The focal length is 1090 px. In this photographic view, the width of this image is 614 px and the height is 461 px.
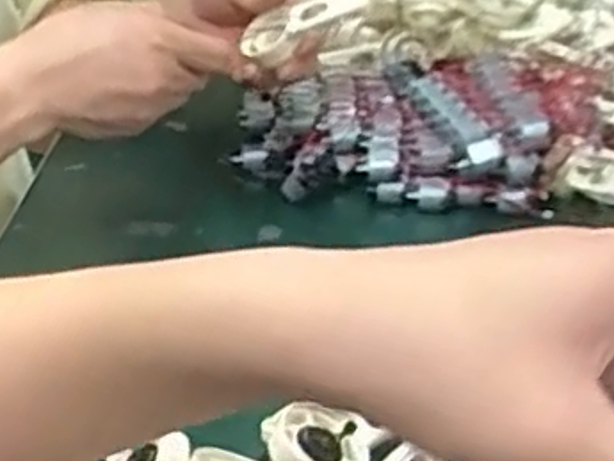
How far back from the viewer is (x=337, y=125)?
2.446ft

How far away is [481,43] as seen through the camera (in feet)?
2.916

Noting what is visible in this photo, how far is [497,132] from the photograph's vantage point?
0.689 metres

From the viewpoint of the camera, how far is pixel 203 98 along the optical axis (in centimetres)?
87.8

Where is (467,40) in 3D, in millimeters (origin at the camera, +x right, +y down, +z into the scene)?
(124, -149, 888)

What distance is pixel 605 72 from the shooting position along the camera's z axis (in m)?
0.737

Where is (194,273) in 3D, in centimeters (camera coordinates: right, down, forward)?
(-3.1, 1.2, 30.0)

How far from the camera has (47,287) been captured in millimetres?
307

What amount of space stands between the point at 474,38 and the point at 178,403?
2.099 feet

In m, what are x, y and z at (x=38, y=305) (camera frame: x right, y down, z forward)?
(-0.077, 0.021, 0.305)

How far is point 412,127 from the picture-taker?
2.381ft

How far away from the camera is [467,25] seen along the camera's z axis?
887mm

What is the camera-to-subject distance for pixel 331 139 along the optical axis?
0.742 metres
